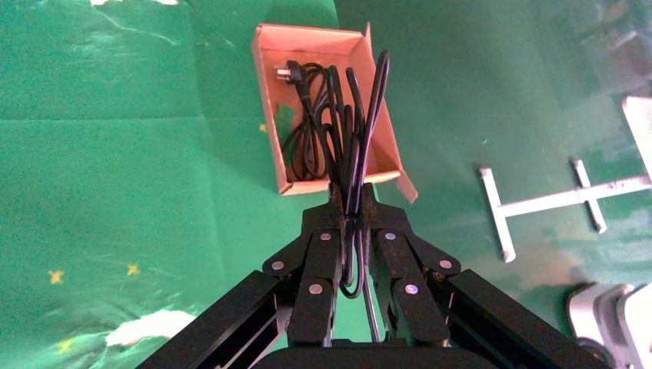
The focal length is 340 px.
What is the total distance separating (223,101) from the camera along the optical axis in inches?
18.45

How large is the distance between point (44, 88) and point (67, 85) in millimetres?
21

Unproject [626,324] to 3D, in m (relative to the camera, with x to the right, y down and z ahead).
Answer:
(1.372, 0.626, 1.531)

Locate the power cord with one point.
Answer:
[307,115]

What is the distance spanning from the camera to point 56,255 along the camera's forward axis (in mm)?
345

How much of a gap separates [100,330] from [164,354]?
1.176 feet

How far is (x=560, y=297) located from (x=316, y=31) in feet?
6.151

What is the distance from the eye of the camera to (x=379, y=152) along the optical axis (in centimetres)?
56.0

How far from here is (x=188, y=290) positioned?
15.32 inches

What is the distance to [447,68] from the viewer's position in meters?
1.615

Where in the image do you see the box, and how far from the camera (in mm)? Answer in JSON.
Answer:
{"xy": [265, 100], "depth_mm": 466}

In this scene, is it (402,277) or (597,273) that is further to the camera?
(597,273)

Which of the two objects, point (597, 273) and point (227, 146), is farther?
point (597, 273)

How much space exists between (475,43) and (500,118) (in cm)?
42.3

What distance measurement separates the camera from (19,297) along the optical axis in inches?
12.76

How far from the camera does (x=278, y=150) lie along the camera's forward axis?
0.440m

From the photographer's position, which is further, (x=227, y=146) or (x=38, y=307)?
(x=227, y=146)

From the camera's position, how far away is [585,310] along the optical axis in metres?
1.675

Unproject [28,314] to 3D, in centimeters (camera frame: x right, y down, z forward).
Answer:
(-29.2, 12.3, 32.3)
